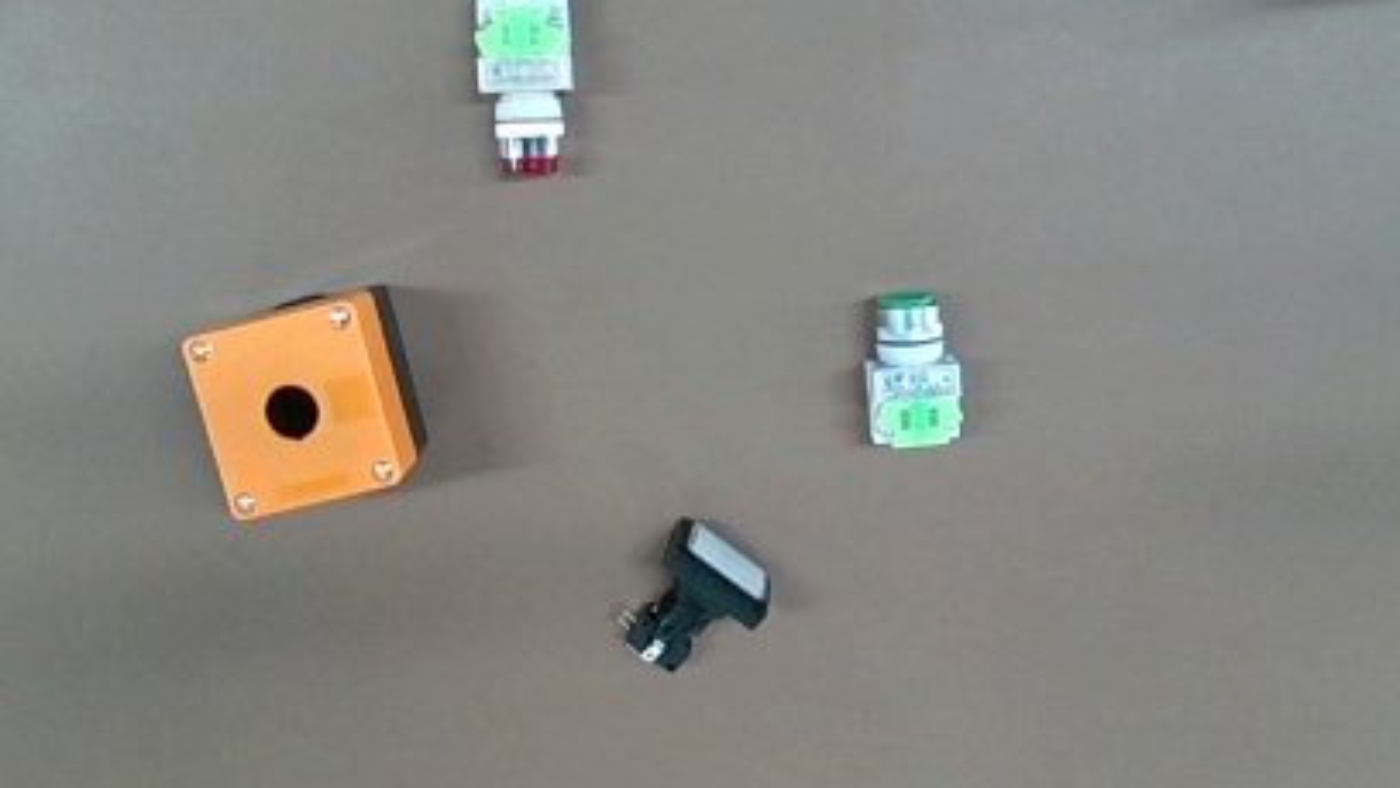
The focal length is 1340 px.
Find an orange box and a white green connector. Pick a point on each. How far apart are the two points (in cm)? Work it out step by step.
Orange box: pixel (304, 390), depth: about 53.6 cm
White green connector: pixel (916, 387), depth: about 56.1 cm
Gap across the image: about 25.1 cm
Depth gap = 56.1 - 53.6 = 2.5 cm
Straight-line distance = sqrt(gap across the image^2 + depth gap^2) = sqrt(25.1^2 + 2.5^2) = 25.2 cm
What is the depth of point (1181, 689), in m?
0.61
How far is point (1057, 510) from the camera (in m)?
0.60
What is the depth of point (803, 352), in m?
0.58
